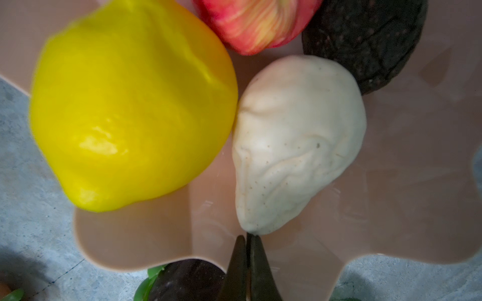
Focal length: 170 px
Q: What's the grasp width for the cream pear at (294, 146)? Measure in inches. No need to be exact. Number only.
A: 3
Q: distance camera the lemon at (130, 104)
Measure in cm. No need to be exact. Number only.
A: 5
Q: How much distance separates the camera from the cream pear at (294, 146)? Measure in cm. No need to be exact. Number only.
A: 6
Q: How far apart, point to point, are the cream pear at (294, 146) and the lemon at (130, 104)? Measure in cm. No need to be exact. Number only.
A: 5
